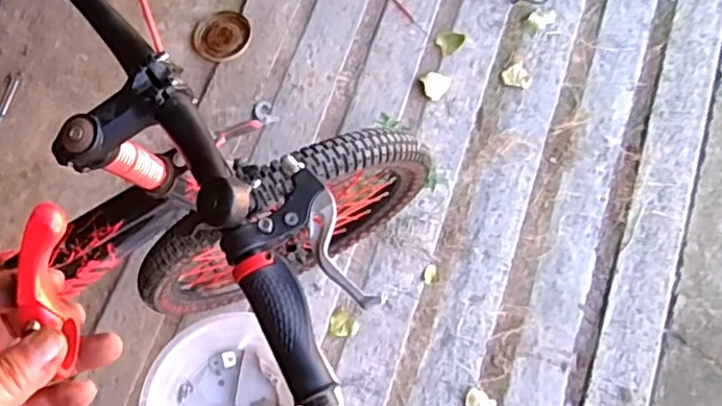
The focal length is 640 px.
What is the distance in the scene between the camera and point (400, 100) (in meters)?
1.418

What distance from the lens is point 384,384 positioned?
121.6 centimetres

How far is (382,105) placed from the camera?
1407 mm

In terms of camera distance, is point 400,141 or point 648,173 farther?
point 648,173

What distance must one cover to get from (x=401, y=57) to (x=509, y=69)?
234 mm

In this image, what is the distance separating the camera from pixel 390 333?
4.082 feet

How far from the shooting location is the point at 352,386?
3.917 ft

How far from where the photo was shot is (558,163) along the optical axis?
1.433 meters

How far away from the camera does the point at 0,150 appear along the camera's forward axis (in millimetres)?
1237

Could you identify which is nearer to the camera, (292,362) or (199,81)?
(292,362)

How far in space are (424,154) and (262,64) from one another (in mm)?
564

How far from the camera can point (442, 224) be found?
1361 millimetres

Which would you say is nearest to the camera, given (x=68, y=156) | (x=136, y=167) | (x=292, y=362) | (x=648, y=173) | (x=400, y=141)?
(x=292, y=362)

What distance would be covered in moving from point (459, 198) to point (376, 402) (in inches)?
17.49

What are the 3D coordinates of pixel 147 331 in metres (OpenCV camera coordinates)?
(-0.409, 0.248, 1.181)

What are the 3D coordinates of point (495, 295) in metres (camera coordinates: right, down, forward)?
(0.247, 0.179, 1.328)

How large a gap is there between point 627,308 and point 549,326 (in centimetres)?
15.4

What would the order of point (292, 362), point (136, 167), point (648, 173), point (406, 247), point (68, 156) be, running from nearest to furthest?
point (292, 362) → point (68, 156) → point (136, 167) → point (406, 247) → point (648, 173)

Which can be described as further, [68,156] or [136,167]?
[136,167]

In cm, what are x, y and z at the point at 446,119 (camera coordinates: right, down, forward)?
(16.9, -17.8, 143.1)

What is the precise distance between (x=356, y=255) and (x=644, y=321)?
569mm

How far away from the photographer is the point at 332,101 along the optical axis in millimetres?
1385

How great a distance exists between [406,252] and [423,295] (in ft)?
0.298
